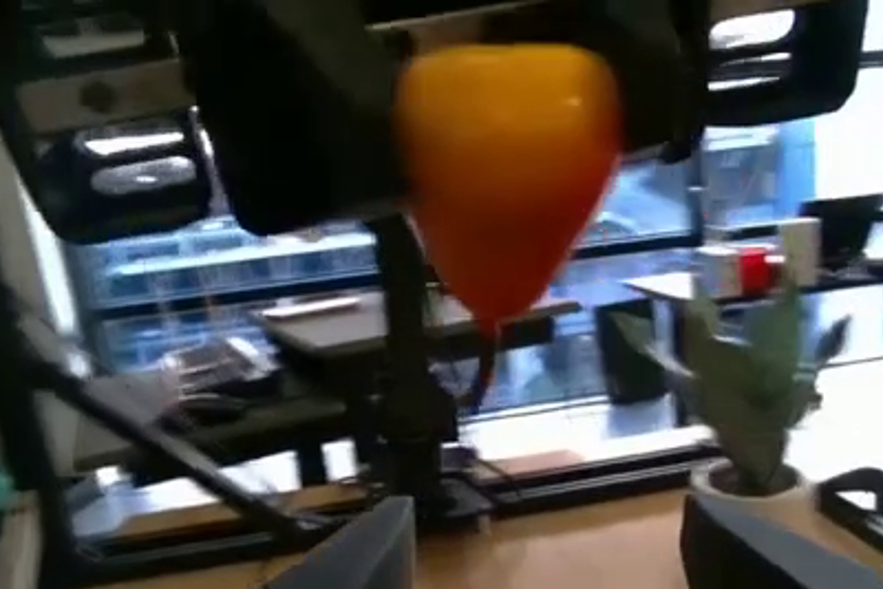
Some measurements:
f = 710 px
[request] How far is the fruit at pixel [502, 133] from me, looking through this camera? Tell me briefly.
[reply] Roughly 80 mm.
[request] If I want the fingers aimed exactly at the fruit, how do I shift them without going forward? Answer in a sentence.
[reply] Move 9 mm to the left and 55 mm up to align with the fruit.
